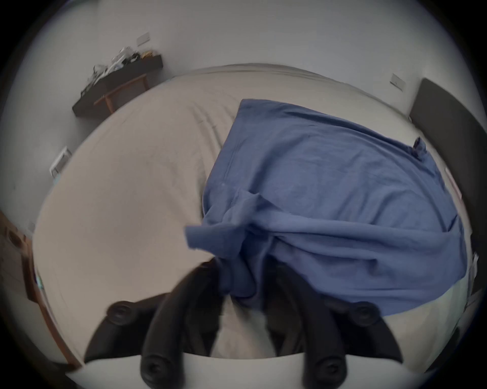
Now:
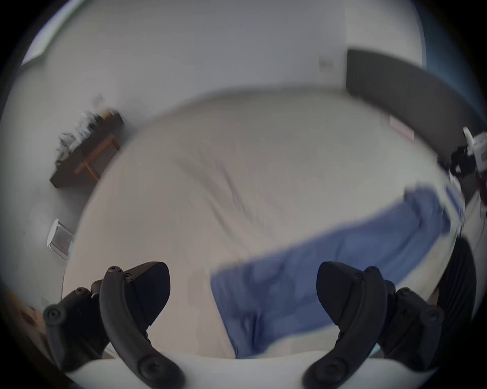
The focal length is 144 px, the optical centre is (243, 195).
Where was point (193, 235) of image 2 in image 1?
[154, 212]
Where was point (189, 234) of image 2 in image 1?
[150, 207]
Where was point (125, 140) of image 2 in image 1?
[158, 83]
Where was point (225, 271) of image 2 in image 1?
hidden
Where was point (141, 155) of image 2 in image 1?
[161, 93]
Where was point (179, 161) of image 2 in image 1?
[195, 102]
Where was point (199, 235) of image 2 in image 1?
[163, 217]
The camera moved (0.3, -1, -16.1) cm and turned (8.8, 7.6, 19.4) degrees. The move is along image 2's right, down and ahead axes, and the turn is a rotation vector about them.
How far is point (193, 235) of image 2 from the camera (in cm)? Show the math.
In image 1: (154, 212)
Lens distortion: too large to triangulate
Estimated depth ~ 28.2 cm
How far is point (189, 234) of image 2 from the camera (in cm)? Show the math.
In image 1: (150, 207)
Lens distortion: too large to triangulate
Estimated depth ~ 28.6 cm
